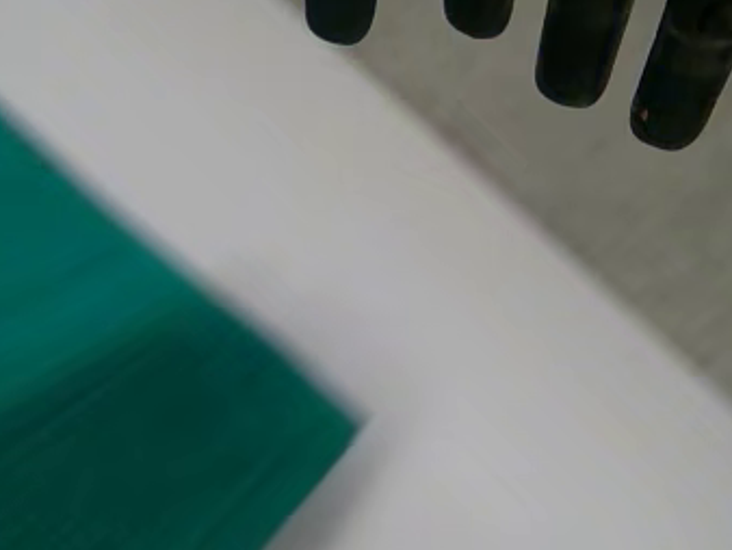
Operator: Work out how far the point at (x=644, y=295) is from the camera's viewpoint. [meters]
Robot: 0.602m
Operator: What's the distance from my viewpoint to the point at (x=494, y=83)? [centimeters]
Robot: 58.7cm
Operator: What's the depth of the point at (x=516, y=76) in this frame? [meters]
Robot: 0.581m
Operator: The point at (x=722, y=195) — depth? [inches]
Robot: 22.2in
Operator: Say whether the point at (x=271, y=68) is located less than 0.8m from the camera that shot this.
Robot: Yes
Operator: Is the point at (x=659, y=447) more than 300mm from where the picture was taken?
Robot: Yes
